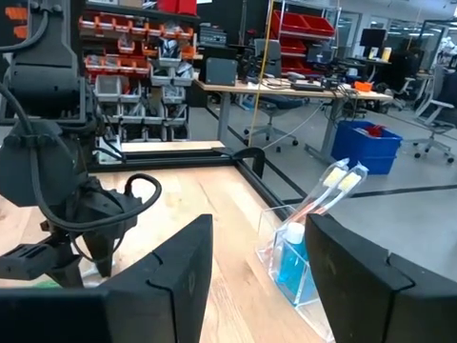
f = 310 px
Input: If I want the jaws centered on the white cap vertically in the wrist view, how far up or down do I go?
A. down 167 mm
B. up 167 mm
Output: A.
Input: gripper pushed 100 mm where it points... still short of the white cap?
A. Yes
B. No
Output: A.
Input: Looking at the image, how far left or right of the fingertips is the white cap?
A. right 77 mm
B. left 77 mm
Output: A.
